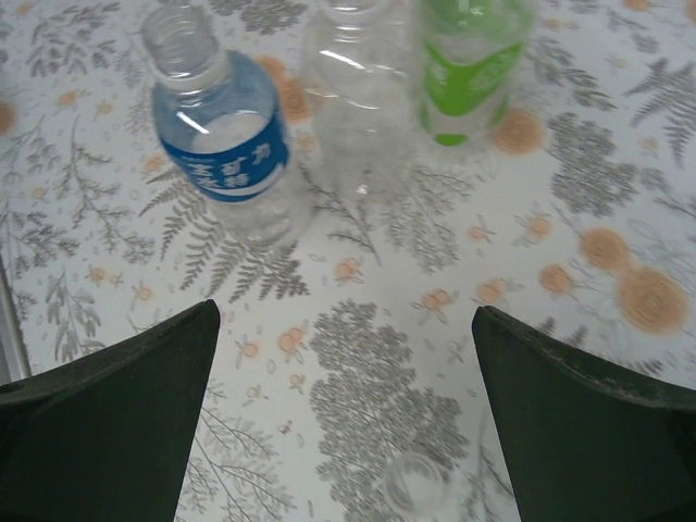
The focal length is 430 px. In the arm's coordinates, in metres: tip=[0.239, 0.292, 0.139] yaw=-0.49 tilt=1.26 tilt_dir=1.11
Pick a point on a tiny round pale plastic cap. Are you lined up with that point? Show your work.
Tiny round pale plastic cap: at (414, 484)
Spot straight below the gripper: (367, 368)
Error right in the image ≈ 0.027 m
Error up in the image ≈ -0.065 m
Image right, in the arm's axes = (cos(yaw), sin(yaw)) = (cos(-0.49), sin(-0.49)) = (0.882, -0.471)
Image up, in the arm's axes = (-sin(yaw), cos(yaw)) = (0.471, 0.882)
Move = error right · image right + error up · image up = 0.027 · (0.882, -0.471) + (-0.065) · (0.471, 0.882) = (-0.007, -0.070) m
Target = tip + move = (0.239, 0.292) + (-0.007, -0.070) = (0.232, 0.222) m
Length of the move = √((-0.007)² + (-0.070)²) = 0.070 m
Lined up (within 0.02 m)? 0.070 ≥ 0.02, so no
